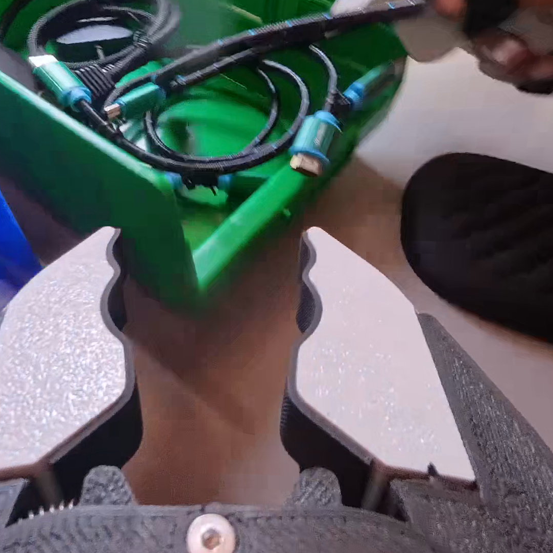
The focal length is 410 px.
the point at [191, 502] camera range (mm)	165
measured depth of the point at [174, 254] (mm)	145
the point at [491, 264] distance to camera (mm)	248
